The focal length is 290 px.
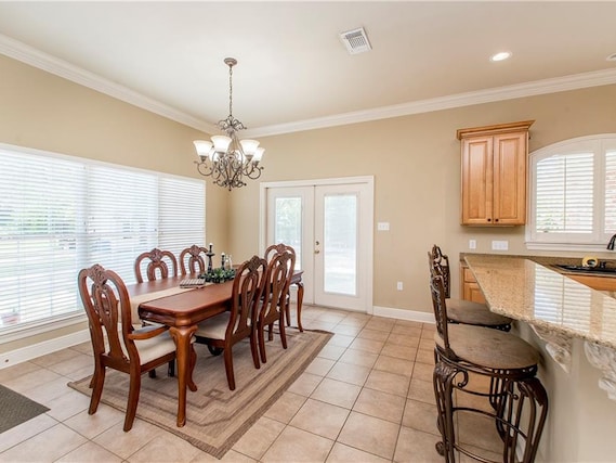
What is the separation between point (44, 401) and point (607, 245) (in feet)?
18.1

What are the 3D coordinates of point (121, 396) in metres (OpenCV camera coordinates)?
(-1.47, 1.29, 2.22)

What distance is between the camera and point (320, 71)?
3232 mm

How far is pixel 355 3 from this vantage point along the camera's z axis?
225 cm

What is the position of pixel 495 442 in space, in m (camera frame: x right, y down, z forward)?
(1.17, 1.32, 1.90)

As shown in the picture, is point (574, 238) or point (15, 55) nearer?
point (15, 55)

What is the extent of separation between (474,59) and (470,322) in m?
2.62

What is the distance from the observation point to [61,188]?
302 cm

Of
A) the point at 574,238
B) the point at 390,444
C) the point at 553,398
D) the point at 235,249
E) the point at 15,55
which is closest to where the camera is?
the point at 553,398

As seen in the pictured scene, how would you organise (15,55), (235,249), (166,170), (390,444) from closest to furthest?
(390,444) → (15,55) → (166,170) → (235,249)

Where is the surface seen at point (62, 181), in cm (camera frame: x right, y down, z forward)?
(-265, -54, 302)

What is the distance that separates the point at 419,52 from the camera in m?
2.92

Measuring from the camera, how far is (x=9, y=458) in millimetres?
1627

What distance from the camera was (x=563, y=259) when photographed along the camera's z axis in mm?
3534

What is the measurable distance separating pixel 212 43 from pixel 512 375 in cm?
330

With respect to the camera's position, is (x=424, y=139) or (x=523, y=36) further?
(x=424, y=139)

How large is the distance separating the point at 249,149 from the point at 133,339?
1943 mm

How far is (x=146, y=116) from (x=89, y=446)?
12.4 feet

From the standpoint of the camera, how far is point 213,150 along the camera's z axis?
2.85 m

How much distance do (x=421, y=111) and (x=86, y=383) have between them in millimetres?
4872

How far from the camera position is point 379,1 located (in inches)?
88.1

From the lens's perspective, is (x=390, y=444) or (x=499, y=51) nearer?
(x=390, y=444)

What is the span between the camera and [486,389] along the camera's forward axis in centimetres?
253
